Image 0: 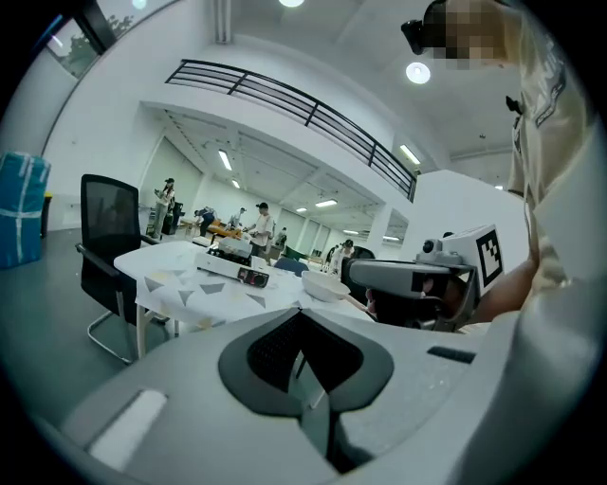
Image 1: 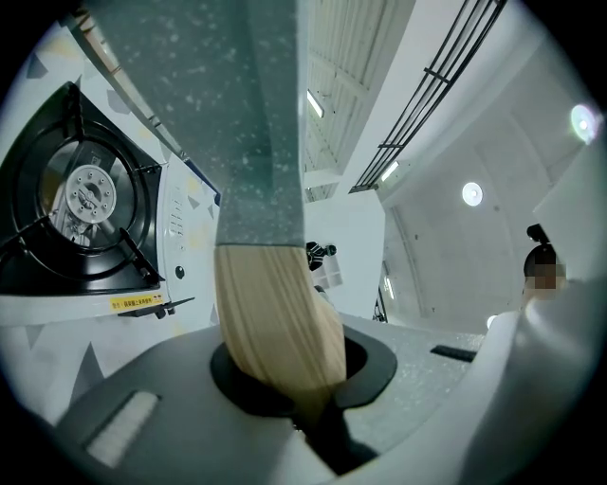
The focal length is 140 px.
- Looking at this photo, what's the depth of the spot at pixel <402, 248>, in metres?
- 5.25 metres
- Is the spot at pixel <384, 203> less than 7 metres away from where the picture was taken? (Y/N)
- Y
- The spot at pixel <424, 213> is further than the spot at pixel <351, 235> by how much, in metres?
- 0.62 metres
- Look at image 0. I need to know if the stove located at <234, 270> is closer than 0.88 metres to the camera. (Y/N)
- Y
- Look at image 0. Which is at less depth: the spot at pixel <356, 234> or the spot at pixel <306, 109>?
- The spot at pixel <306, 109>
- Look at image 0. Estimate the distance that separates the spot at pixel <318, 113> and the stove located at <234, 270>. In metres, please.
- 3.06 metres
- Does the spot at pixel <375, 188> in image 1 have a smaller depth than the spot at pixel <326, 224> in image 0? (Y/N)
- Y
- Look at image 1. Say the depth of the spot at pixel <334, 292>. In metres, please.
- 2.97 metres
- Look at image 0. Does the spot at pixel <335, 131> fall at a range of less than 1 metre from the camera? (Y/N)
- N
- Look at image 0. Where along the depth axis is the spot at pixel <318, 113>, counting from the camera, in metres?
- 2.19 metres
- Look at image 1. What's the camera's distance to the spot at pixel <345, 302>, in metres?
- 2.95 metres
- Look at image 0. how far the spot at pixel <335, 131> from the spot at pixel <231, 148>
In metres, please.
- 2.26 metres
